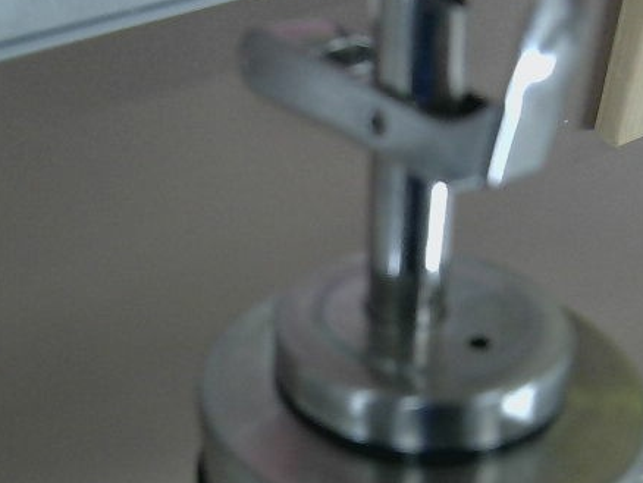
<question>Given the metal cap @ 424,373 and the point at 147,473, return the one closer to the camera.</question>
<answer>It's the metal cap @ 424,373.</answer>
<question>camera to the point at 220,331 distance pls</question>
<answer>33.4 centimeters from the camera.</answer>
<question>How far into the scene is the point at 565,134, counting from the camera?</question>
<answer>Roughly 34.3 centimeters from the viewpoint.</answer>
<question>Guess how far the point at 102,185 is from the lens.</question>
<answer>It's about 25.4 centimeters away.</answer>
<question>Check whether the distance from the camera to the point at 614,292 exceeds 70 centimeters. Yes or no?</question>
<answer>No.</answer>
